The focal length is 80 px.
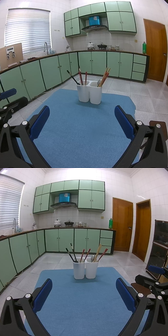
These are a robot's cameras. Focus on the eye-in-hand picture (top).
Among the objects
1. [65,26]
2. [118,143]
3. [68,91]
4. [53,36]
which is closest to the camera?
[118,143]

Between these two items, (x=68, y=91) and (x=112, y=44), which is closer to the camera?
(x=68, y=91)

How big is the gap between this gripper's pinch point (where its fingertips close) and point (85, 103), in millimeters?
363

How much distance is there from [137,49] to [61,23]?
8.751 ft

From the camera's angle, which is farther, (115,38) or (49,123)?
(115,38)

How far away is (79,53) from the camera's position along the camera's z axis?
2354 millimetres

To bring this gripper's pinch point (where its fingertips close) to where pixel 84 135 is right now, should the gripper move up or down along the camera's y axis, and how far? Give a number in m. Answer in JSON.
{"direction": "down", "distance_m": 0.176}

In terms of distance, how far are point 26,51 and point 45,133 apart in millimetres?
1978

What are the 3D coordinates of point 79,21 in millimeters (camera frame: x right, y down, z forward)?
(-125, -1999, 1973)

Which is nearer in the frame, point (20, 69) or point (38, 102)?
point (20, 69)

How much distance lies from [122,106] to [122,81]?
1686 millimetres

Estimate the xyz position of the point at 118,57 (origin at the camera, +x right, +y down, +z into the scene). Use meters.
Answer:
(0.906, -0.699, 1.837)

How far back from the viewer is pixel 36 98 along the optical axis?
1405 mm

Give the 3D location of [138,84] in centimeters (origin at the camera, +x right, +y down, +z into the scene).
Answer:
(141.9, 0.5, 171.2)

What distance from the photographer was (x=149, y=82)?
1.743 meters

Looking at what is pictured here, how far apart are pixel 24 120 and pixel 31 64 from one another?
38.63 inches

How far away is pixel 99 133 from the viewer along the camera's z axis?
282 millimetres

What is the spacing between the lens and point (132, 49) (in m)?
1.961

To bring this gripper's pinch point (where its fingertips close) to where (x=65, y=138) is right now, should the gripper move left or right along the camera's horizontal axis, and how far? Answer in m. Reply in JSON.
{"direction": "left", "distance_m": 0.072}

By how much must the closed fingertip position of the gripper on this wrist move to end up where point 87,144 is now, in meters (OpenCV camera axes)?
(0.017, 0.194, 0.114)

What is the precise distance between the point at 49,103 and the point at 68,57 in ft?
5.853

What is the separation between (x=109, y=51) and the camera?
1.906 meters

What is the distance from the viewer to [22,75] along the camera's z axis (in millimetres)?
1067

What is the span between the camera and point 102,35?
2.240m

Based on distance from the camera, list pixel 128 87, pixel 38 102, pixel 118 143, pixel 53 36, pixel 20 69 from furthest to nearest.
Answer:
1. pixel 53 36
2. pixel 128 87
3. pixel 38 102
4. pixel 20 69
5. pixel 118 143

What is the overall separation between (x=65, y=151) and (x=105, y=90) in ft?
4.832

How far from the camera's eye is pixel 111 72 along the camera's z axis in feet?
6.989
